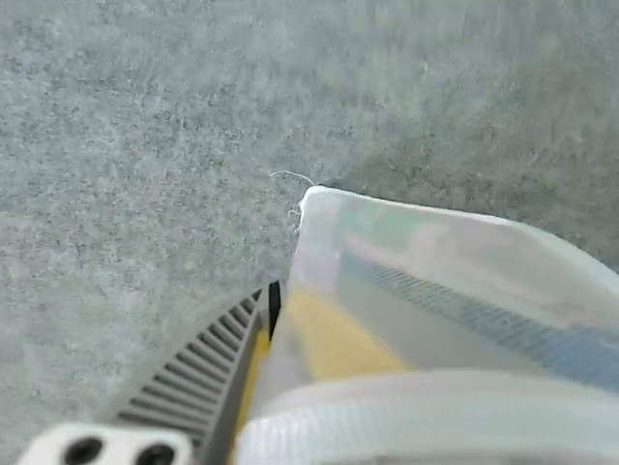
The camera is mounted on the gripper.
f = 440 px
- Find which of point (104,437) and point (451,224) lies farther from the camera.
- point (451,224)
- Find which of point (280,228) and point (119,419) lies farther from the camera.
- point (280,228)
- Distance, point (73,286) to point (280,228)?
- 4.7 inches
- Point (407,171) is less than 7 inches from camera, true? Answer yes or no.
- no
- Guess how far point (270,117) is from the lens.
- 8.8 inches
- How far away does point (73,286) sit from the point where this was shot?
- 9.7 inches
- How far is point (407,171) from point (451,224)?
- 1.4 inches
